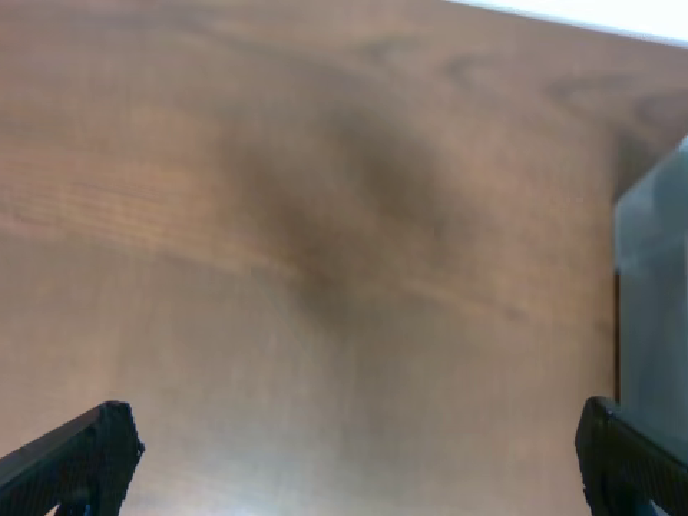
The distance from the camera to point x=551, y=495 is 357 millimetres.
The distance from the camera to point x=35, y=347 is 363 millimetres.
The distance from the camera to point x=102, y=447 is 83 millimetres.
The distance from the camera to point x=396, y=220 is 420 millimetres.
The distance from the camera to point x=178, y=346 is 371 millimetres.
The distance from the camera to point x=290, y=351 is 377 millimetres.
